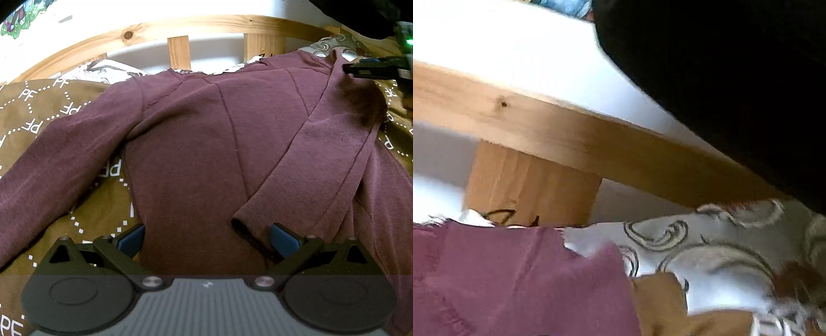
the point at (465, 254) camera depth (metres) ... 0.260
greater camera distance (the point at (441, 294), the grey-white patterned pillow at (726, 261)) ... grey-white patterned pillow at (726, 261)
range to the point at (789, 12) (metres) ... 0.126
lens-to-point at (630, 6) distance (metres) ... 0.162
sensor-to-point at (562, 95) distance (metres) ... 0.427
the point at (704, 237)/the point at (462, 20) farther from lens ... point at (462, 20)
